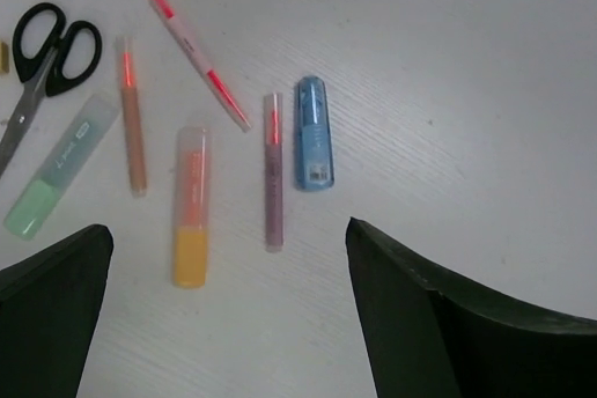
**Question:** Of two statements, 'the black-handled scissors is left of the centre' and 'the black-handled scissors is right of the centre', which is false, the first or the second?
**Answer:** The second

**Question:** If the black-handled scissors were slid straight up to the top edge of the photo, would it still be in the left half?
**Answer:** Yes

